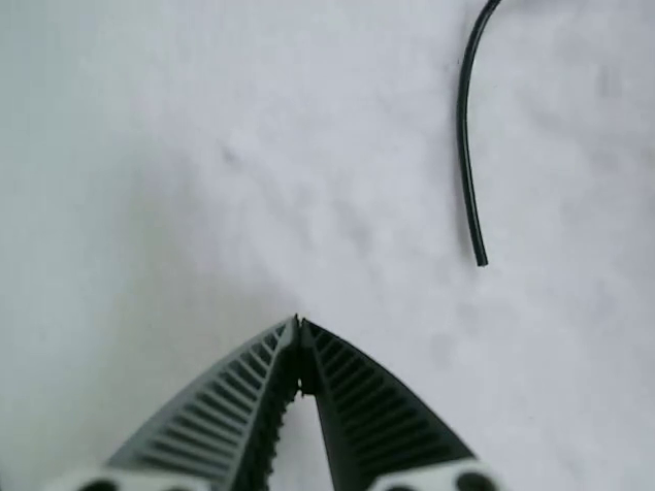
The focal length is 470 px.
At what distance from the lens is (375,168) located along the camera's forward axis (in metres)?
0.146

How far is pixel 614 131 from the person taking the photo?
0.129m

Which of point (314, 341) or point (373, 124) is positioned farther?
point (373, 124)

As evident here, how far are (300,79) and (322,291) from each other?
0.069 metres

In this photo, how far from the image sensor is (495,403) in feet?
0.450

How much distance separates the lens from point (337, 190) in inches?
5.88

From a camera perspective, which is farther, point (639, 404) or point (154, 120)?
point (154, 120)

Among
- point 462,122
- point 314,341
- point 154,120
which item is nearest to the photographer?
point 314,341

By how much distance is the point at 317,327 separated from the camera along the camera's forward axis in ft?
0.401

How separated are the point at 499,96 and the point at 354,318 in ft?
0.257

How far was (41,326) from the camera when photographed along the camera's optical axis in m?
0.179

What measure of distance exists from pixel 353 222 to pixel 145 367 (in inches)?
3.58

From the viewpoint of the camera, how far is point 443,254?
0.141 m

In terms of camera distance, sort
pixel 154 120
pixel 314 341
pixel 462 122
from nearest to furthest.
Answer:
pixel 314 341, pixel 462 122, pixel 154 120

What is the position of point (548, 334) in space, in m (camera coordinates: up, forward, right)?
(-0.025, 0.134, 0.062)

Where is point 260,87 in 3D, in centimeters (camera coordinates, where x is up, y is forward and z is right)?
(5.3, 15.5, -2.2)

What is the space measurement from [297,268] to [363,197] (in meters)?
0.031

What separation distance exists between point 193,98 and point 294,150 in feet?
0.137

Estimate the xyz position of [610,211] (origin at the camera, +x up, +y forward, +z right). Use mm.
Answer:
(9, 129, 77)

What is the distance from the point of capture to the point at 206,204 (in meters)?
0.161

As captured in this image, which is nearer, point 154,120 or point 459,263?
point 459,263

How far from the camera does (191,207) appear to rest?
6.40 inches

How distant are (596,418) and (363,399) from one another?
0.247ft
